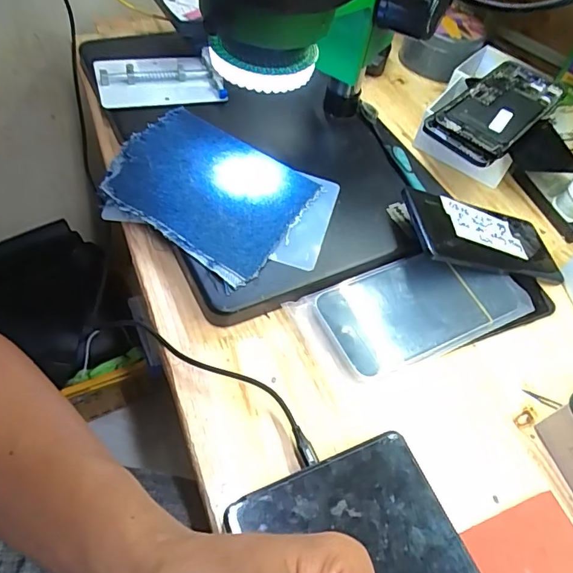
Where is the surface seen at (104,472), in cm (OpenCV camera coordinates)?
(-8.1, 8.2, 21.5)

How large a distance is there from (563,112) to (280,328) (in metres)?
0.412

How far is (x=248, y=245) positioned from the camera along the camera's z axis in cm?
37.2

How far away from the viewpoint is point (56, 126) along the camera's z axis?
26.91 inches

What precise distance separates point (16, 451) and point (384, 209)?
0.321m

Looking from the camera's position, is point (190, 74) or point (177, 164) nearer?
point (177, 164)

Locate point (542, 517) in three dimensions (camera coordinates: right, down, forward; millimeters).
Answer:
(162, 146, 299)

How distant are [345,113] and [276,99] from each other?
0.084 metres

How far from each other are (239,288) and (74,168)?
52.7 centimetres

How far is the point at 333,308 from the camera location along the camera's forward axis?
0.356 meters

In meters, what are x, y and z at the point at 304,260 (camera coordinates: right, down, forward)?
(0.015, -0.020, 0.372)

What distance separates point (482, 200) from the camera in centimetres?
47.6

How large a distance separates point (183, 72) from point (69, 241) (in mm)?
455

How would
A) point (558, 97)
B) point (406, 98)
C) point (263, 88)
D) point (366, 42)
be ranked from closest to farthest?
1. point (263, 88)
2. point (366, 42)
3. point (558, 97)
4. point (406, 98)

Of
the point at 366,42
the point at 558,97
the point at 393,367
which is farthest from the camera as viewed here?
the point at 558,97

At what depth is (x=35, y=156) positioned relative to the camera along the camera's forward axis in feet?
2.358

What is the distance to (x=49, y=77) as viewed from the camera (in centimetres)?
61.9

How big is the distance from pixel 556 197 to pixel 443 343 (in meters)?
0.233

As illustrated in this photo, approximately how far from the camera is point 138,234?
0.389 metres

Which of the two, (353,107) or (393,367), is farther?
(353,107)

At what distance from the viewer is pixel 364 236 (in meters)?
0.399

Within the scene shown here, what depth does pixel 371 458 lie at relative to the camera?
0.298 m

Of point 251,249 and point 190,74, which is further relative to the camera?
point 190,74
